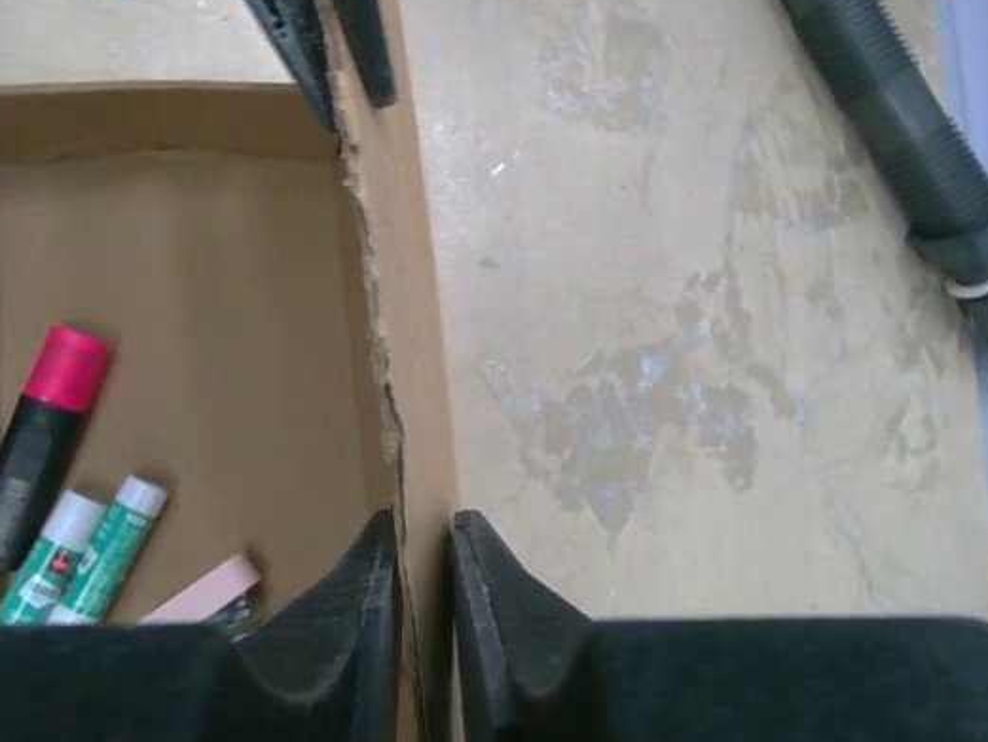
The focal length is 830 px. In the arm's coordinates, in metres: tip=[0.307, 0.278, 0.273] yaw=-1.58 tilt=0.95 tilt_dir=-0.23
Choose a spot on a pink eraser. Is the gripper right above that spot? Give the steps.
Pink eraser: pixel (232, 579)
Where the gripper would land: (274, 457)
Gap right in the picture ≈ -0.020 m
Gap up in the picture ≈ -0.053 m
Picture right, in the arm's axes = (cos(yaw), sin(yaw)) = (cos(-1.58), sin(-1.58)) = (-0.009, -1.000)
Picture up, in the arm's axes = (-sin(yaw), cos(yaw)) = (1.000, -0.009)
Move = gap right × picture right + gap up × picture up = -0.020 × (-0.009, -1.000) + (-0.053) × (1.000, -0.009) = (-0.053, 0.020) m
New position = tip + move = (0.307, 0.278) + (-0.053, 0.020) = (0.254, 0.298) m
Length of the move = √((-0.053)² + 0.020²) = 0.057 m
Lined up (within 0.02 m)? 0.057 ≥ 0.02, so no
